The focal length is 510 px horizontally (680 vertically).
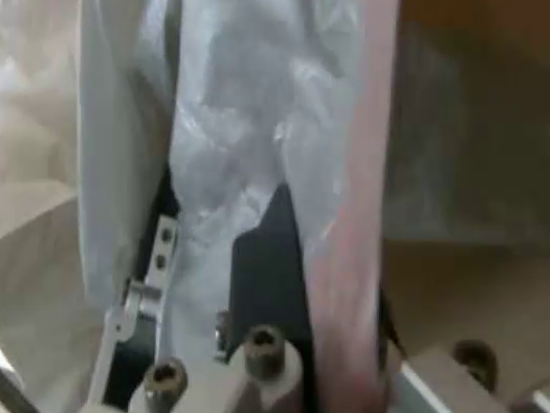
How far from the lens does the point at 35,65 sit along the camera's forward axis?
542 millimetres

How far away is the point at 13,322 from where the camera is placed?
44.0cm

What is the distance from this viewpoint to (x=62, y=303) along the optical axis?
0.467m

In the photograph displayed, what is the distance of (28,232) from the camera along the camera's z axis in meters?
0.396
